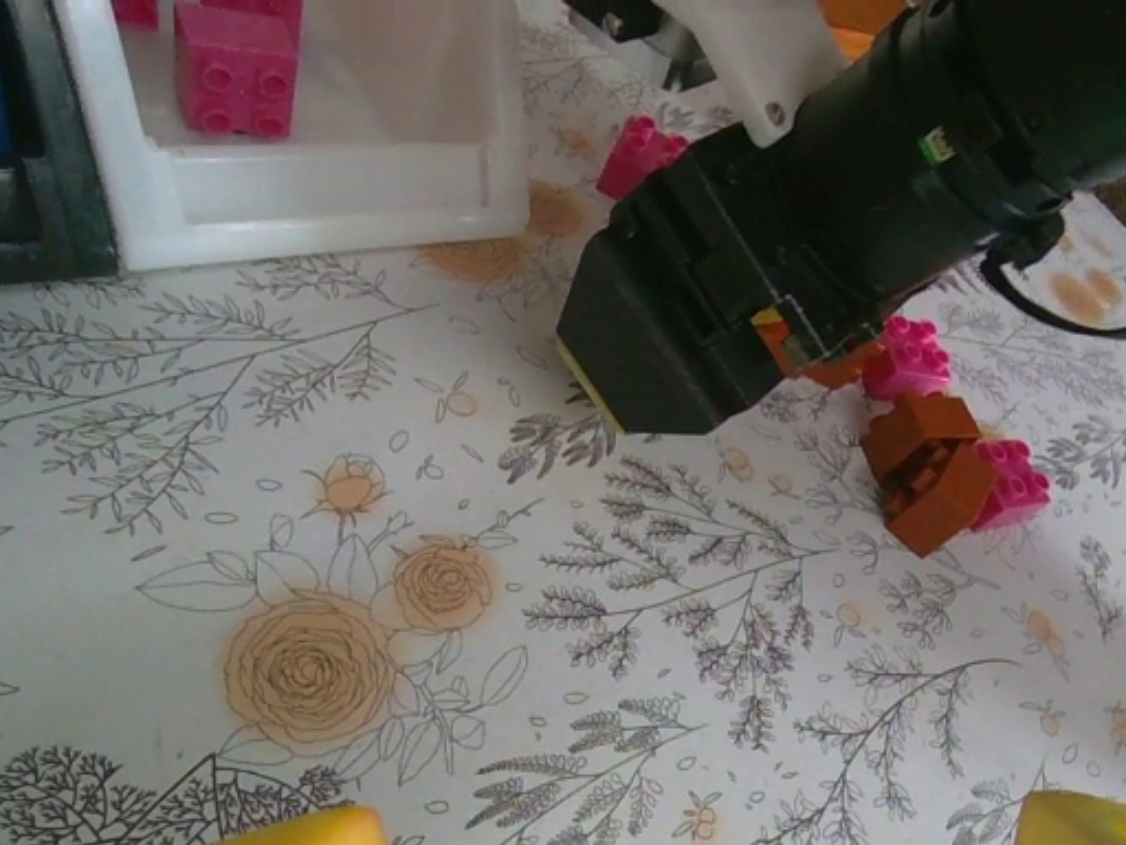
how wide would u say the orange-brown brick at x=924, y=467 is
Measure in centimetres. 4cm
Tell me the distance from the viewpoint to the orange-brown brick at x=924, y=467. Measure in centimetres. 33cm
